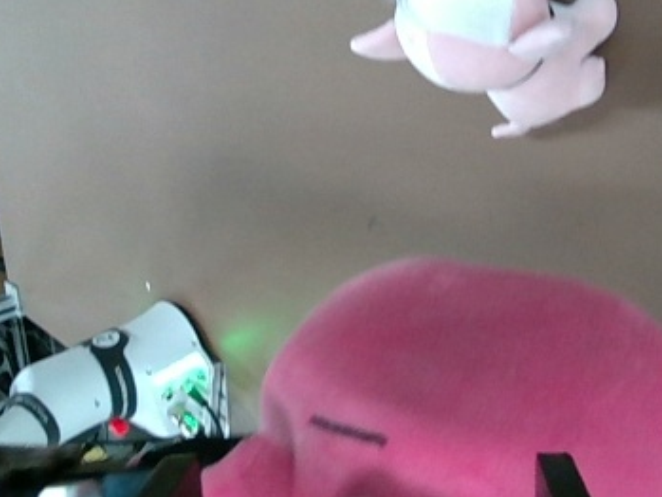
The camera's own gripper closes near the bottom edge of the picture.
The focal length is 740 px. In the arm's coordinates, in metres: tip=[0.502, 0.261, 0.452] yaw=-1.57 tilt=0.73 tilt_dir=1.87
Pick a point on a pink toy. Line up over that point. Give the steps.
Pink toy: at (380, 492)
Spot straight below the gripper: (368, 478)
Error right in the picture ≈ 0.005 m
Error up in the picture ≈ -0.001 m
Picture right, in the arm's axes = (cos(yaw), sin(yaw)) = (cos(-1.57), sin(-1.57)) = (0.001, -1.000)
Picture up, in the arm's axes = (-sin(yaw), cos(yaw)) = (1.000, 0.001)
Move = error right * picture right + error up * picture up = 0.005 * (0.001, -1.000) + (-0.001) * (1.000, 0.001) = (-0.001, -0.005) m
New position = tip + move = (0.502, 0.261) + (-0.001, -0.005) = (0.501, 0.256) m
Length of the move = sqrt((-0.001)^2 + (-0.005)^2) = 0.005 m
Lined up to begin with (within 0.02 m)? 0.005 < 0.02, so yes
